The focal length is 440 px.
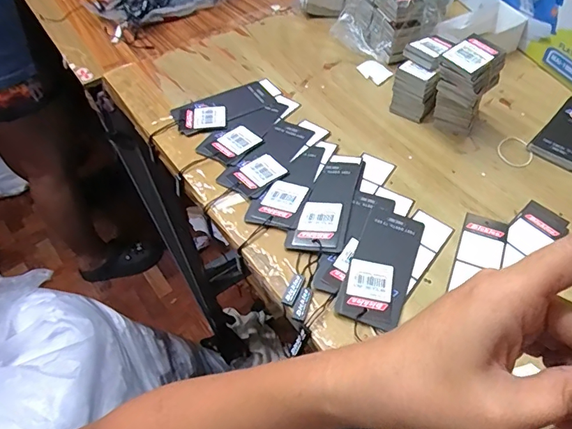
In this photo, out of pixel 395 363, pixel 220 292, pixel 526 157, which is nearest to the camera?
pixel 395 363

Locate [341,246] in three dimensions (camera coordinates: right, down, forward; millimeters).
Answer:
(46, 27, 363)

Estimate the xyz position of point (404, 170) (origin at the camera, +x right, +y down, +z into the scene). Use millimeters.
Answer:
(117, -44, 425)

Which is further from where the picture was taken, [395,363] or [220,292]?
[220,292]

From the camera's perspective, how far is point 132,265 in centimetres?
140.1

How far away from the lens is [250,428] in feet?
0.704

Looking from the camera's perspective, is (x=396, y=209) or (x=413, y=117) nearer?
(x=396, y=209)

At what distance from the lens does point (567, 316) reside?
15.7cm

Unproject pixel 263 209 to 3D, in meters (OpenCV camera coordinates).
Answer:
(-0.019, -0.005, 0.395)

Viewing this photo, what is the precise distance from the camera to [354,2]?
54.3 cm

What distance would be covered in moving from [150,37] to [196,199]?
32.4cm

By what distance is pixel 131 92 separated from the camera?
0.514 m

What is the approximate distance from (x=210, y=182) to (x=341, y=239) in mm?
143

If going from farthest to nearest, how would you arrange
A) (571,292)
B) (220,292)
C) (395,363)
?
(220,292), (571,292), (395,363)

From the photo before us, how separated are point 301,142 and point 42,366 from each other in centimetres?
58.4

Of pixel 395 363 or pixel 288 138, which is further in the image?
pixel 288 138

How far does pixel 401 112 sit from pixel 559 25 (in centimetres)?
21.7

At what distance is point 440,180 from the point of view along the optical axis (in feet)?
1.359

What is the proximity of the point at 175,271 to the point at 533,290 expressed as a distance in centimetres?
132.4

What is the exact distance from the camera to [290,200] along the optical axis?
0.399 metres

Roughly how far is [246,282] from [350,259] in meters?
0.630

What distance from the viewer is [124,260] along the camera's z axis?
1.389 meters

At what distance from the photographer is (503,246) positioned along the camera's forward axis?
0.357 metres
